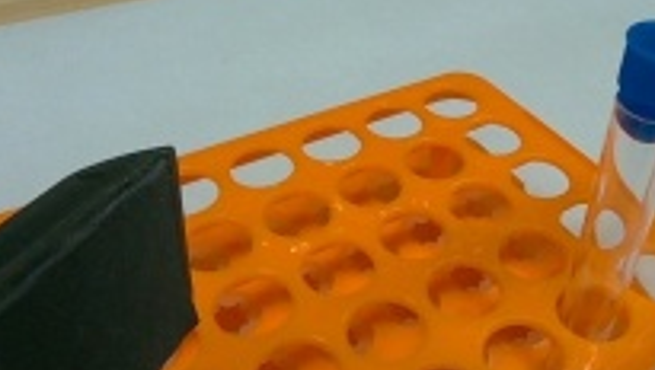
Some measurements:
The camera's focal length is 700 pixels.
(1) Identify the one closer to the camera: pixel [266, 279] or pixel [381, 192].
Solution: pixel [266, 279]
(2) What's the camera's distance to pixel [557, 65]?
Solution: 0.333 m
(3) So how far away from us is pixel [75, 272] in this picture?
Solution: 0.071 m
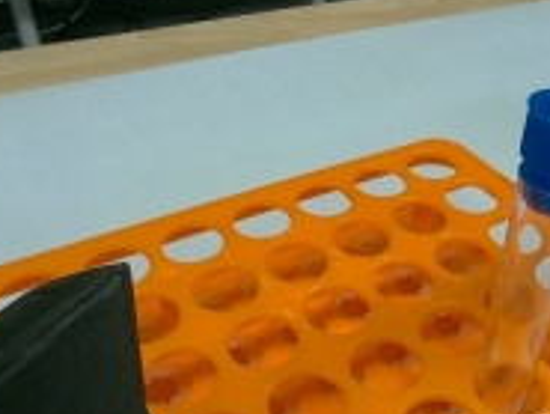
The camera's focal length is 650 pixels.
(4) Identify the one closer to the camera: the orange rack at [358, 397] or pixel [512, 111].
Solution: the orange rack at [358, 397]
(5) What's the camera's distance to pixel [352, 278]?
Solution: 0.184 m
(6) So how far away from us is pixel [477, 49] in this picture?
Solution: 0.427 m
